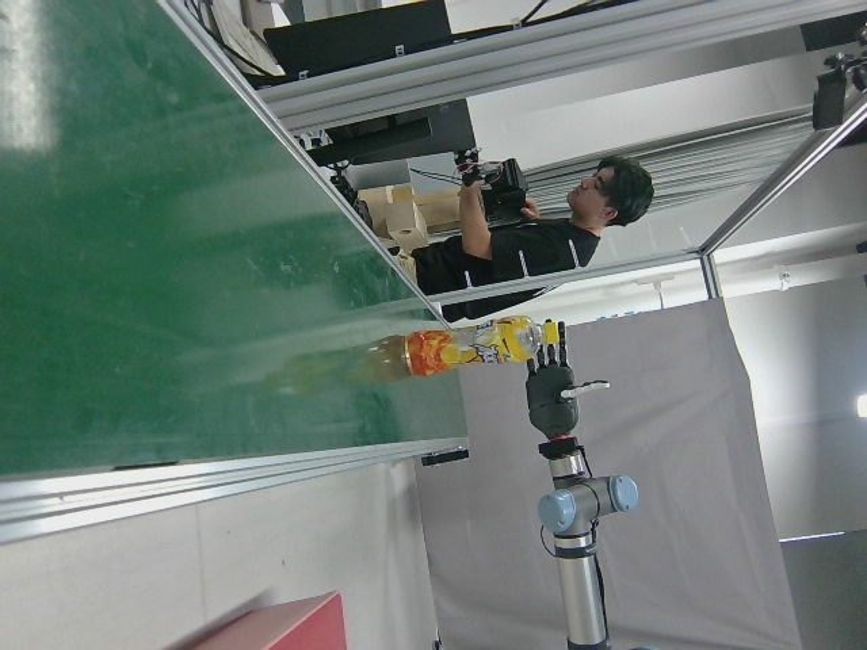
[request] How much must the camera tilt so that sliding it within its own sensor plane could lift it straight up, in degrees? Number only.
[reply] 7
